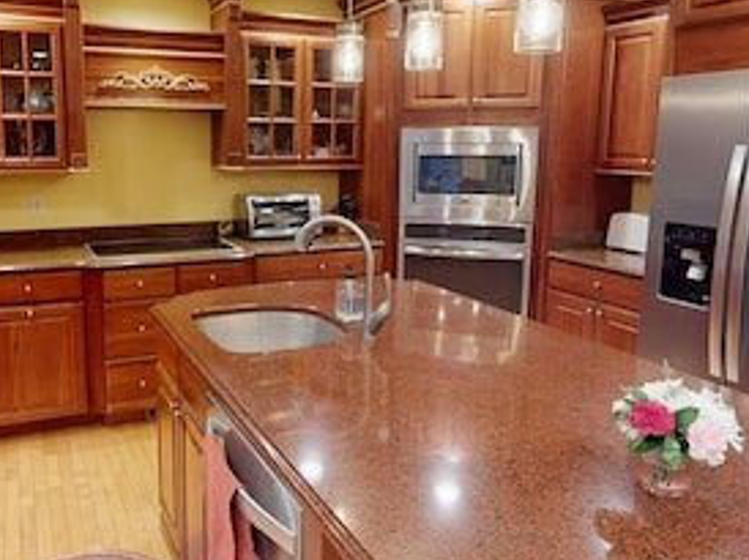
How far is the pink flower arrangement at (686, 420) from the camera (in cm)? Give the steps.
Opposite edges: (613, 420), (739, 420)
Real span ≈ 20.0 cm
Apparent span = 739 - 613 = 126 px
Focal length ≈ 670 px
Depth = focal length × real span / apparent span = 670 × 20.0 / 126 = 106.3 cm
